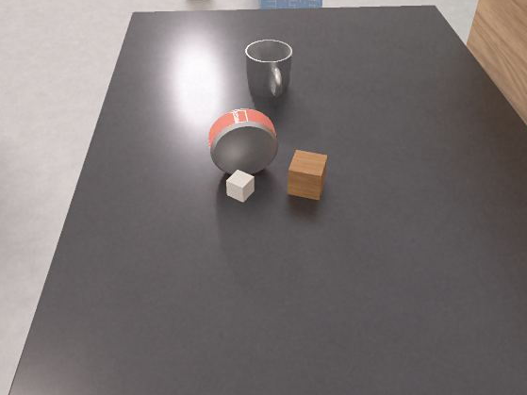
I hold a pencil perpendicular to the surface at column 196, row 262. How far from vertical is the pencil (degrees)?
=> 0°
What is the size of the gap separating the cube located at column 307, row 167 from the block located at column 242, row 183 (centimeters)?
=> 4.2 cm
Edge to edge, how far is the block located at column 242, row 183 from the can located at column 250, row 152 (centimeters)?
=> 1.0 cm
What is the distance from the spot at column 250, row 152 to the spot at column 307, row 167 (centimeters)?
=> 7.4 cm
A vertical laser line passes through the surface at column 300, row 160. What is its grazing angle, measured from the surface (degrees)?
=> 90°
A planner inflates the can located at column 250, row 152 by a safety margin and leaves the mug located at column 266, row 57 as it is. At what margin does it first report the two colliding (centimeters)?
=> 11.4 cm
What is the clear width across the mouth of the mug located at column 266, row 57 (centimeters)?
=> 6.8 cm
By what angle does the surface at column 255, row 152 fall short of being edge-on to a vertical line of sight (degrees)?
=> 0°
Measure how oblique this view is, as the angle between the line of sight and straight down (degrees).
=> 46°
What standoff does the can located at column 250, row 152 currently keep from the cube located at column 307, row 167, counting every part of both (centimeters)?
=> 2.2 cm
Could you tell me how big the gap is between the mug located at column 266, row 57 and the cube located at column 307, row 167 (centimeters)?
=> 14.8 cm
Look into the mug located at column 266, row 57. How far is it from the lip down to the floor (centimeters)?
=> 5.5 cm
